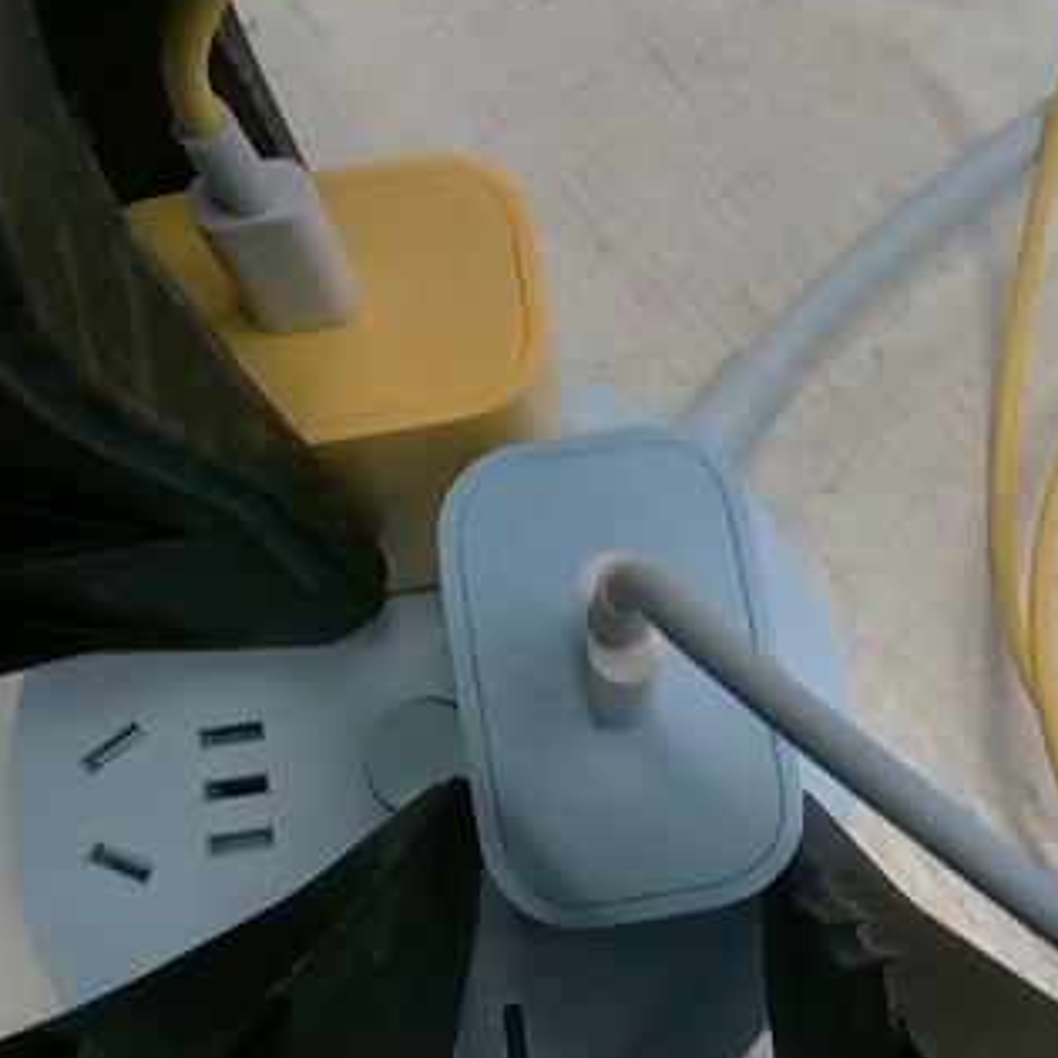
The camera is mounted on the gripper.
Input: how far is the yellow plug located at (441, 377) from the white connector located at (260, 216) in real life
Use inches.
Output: 0.8 in
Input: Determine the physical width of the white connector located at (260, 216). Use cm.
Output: 1.0 cm
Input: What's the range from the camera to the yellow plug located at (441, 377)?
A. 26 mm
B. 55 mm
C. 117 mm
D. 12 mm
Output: C.
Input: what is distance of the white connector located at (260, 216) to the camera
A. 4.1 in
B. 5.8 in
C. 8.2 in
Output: A.
